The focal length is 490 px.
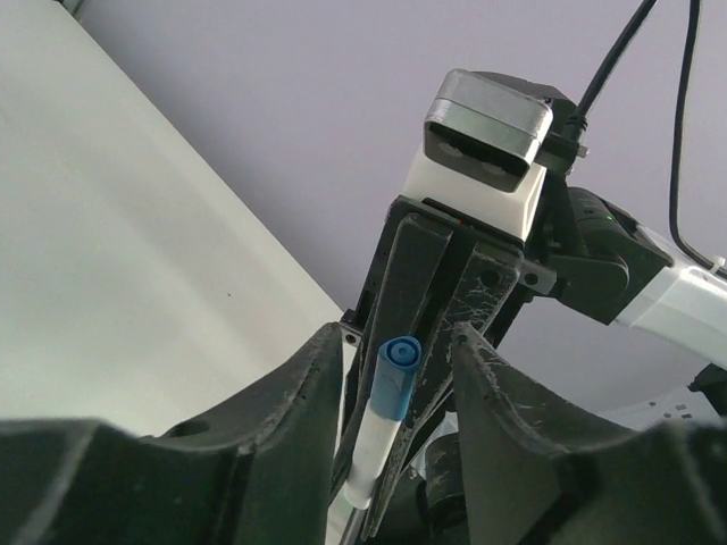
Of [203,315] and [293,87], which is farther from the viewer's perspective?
[293,87]

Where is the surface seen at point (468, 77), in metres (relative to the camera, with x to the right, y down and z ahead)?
(0.037, -0.069, 0.170)

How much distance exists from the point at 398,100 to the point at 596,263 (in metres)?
0.455

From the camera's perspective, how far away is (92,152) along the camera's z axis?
0.546 m

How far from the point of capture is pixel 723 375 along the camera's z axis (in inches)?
15.00

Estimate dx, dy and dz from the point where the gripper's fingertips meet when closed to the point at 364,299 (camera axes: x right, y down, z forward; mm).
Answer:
(-10, -5, 95)

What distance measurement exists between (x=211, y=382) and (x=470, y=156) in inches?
14.53

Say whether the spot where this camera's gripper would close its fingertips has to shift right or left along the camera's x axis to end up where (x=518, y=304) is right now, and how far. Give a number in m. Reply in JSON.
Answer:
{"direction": "right", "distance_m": 0.062}

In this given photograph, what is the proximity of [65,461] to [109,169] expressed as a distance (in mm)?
587

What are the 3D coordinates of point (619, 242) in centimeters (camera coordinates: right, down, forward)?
(15.2, -1.8, 27.8)

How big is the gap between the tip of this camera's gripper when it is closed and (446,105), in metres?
0.083

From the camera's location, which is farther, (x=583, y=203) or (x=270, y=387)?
(x=583, y=203)

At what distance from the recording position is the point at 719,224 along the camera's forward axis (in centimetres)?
60.3

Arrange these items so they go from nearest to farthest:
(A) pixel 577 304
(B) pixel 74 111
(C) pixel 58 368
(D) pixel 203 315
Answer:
1. (A) pixel 577 304
2. (C) pixel 58 368
3. (D) pixel 203 315
4. (B) pixel 74 111

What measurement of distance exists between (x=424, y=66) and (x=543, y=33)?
153 millimetres

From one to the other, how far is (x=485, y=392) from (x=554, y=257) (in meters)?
0.203

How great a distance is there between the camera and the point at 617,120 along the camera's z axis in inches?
23.36

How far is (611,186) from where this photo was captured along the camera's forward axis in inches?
24.44

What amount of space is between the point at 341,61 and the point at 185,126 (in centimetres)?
25.6

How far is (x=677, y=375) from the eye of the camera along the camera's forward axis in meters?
0.680

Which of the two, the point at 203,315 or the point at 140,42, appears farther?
the point at 140,42

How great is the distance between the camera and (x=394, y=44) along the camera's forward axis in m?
0.635

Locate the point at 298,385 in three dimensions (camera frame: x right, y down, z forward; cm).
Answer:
(-1.2, 2.2, 9.6)

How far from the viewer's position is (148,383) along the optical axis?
0.423 metres

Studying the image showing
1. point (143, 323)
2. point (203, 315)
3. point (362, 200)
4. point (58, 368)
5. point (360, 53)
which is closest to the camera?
point (58, 368)

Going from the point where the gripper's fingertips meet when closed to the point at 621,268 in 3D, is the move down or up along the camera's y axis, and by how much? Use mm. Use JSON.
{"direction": "up", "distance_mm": 21}

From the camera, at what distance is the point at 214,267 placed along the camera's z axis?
575 millimetres
